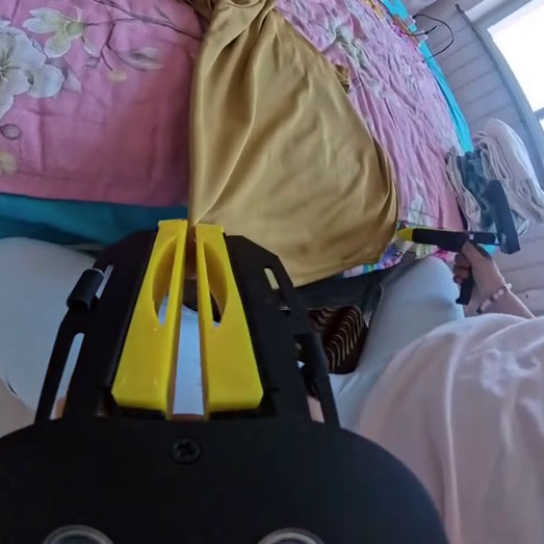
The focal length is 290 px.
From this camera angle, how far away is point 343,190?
18.64 inches

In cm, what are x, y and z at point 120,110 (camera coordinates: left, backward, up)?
(15.5, -24.7, 16.9)

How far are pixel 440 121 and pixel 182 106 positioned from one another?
1.149 meters

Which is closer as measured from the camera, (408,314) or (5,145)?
(5,145)

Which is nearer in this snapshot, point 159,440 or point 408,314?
point 159,440

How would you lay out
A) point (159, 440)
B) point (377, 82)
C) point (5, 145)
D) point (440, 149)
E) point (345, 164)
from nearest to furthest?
point (159, 440) → point (5, 145) → point (345, 164) → point (377, 82) → point (440, 149)

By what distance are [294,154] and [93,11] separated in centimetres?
33.9

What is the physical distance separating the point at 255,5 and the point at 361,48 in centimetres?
44.9

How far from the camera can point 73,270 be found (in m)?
0.245

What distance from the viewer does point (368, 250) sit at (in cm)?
56.6

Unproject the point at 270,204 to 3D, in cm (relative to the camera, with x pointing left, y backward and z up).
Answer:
(0.0, -38.5, 8.9)

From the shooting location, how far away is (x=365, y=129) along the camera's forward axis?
1.796 ft

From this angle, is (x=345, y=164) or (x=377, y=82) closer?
(x=345, y=164)

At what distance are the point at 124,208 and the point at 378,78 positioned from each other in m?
0.760

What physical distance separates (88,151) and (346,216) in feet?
1.319

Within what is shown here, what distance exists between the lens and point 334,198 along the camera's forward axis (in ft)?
1.512

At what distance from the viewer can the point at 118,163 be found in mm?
254

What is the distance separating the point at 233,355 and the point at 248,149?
33.0 cm

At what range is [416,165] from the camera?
0.697m

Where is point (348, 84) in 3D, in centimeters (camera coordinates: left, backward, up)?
(-18.8, -55.0, 38.8)

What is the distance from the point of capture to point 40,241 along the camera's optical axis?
0.791ft

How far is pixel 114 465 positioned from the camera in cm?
4.4

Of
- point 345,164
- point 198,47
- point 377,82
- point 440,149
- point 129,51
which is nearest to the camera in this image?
point 129,51
